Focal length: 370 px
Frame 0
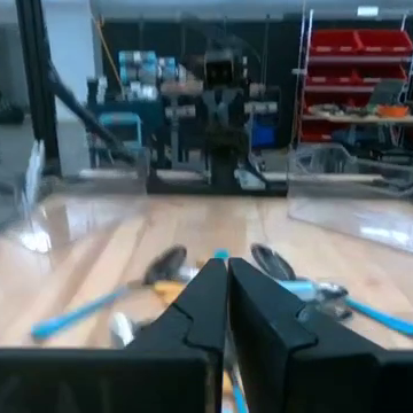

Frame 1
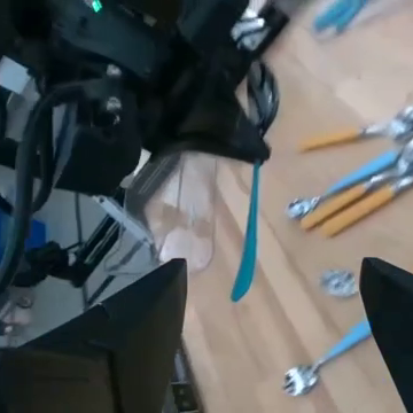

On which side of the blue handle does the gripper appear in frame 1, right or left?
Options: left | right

left

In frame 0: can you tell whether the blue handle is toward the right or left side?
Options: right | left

left

